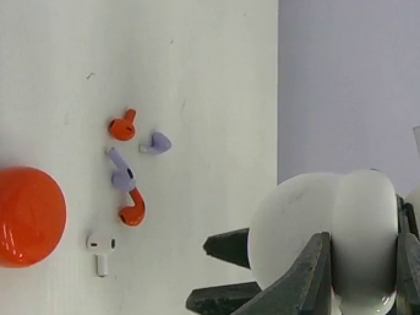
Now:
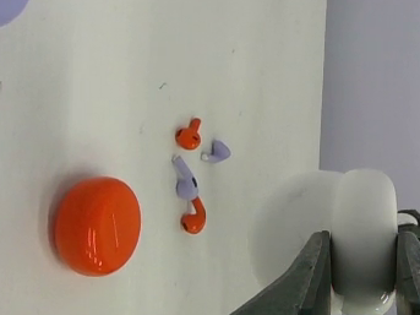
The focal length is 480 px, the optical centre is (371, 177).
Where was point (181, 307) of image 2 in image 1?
[122, 300]
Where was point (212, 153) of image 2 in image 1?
[152, 145]
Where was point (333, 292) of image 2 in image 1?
on the gripper
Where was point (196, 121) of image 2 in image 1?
[131, 112]
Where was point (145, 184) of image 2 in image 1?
[73, 175]
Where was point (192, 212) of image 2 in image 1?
[130, 204]
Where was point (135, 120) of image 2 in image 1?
[58, 110]
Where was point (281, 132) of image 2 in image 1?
[230, 125]
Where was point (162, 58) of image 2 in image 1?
[87, 47]
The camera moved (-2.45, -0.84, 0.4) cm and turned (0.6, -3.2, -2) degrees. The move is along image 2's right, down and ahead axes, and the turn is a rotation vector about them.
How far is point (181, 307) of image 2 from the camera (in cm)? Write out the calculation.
Match in image 1: (122, 300)
Lens distortion: small
Corrected for the turn = (122, 300) rotated by (-0.6, 3.2, 2) degrees = (150, 294)
Shift in x = 150 − 181 = -31 px
Pixels from centre = 150 − 371 = -221 px
Depth = (focal length × move right − pixels from centre × move ahead) / shift = (480 × (-2.45) − (-221) × 0.4) / (-31) = (-1176 − (-88.4)) / (-31) = -1087.6 / (-31) = 35.1 cm
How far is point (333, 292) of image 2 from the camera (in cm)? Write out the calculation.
Match in image 1: it moves with the camera, so can't triangulate
Estimated depth ≈ 14.2 cm
